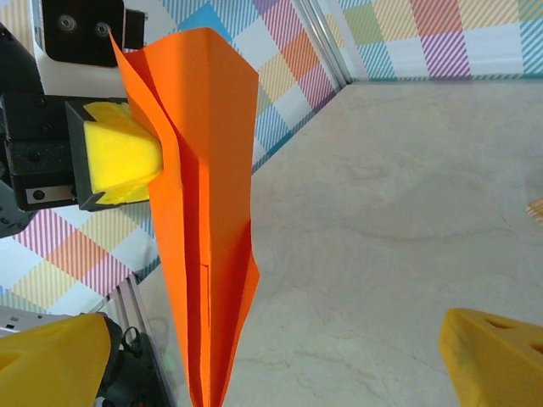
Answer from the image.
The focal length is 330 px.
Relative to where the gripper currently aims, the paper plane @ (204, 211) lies 29 millimeters left and 7 millimeters up.
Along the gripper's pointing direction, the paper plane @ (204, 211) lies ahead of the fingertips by 58 millimeters.
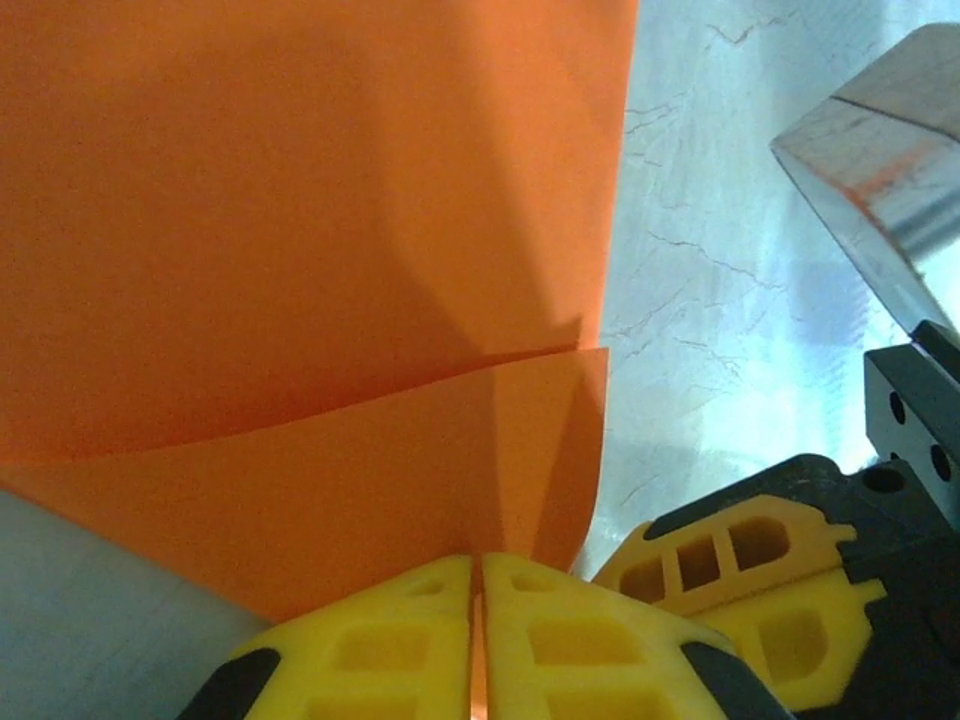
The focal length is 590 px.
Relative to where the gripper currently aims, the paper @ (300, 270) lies 21 millimeters left and 52 millimeters up.
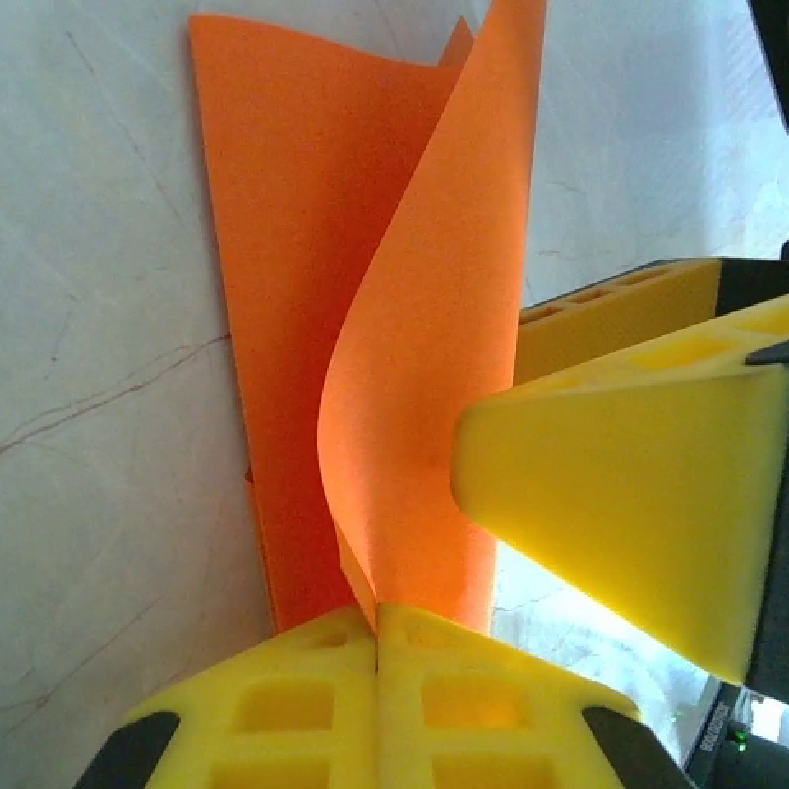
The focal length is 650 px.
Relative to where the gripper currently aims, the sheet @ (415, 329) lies 6 millimeters right and 39 millimeters up.
